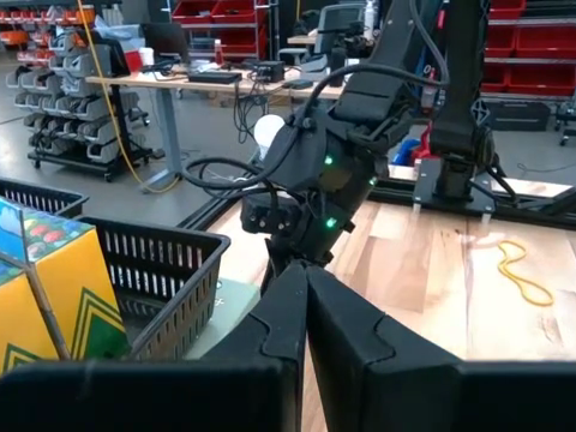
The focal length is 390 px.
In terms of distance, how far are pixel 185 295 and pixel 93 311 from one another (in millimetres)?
43

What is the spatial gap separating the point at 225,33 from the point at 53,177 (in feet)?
8.648

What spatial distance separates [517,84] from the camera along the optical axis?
3651mm

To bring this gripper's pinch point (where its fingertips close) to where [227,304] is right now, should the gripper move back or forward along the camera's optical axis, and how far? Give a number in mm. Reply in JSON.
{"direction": "forward", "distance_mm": 143}

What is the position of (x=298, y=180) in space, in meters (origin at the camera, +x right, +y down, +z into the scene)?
(0.008, -0.031, 0.339)

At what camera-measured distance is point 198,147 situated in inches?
129.57

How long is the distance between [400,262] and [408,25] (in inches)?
11.83

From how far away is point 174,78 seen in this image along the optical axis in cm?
224.3

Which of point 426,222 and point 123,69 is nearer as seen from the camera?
point 426,222

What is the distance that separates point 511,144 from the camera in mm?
3324

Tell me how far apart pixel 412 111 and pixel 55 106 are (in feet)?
9.844

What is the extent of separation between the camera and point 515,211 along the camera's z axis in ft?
2.078

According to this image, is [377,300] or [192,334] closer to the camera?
[192,334]

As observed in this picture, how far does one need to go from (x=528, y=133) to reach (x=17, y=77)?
421.8 cm

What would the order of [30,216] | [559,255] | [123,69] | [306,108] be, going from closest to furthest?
1. [30,216]
2. [306,108]
3. [559,255]
4. [123,69]

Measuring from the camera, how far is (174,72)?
7.752 ft

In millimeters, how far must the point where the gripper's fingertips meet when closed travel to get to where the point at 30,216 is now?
107

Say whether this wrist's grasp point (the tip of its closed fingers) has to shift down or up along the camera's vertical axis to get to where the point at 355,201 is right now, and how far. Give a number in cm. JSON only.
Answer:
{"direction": "up", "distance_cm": 3.5}

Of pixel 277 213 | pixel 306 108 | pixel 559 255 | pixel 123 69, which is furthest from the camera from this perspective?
pixel 123 69

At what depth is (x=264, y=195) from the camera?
0.395m

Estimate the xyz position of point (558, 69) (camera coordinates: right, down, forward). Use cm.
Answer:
(237.8, -129.4, 350.5)

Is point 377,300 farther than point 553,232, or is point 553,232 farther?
point 553,232

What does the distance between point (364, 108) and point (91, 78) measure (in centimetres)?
250.5

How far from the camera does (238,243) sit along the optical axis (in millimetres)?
599

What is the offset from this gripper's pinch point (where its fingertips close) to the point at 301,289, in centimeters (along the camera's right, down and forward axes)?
(-0.2, -0.3, -2.0)

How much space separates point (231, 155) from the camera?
10.214 ft

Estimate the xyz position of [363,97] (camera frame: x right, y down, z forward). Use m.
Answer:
(0.074, -0.118, 0.392)
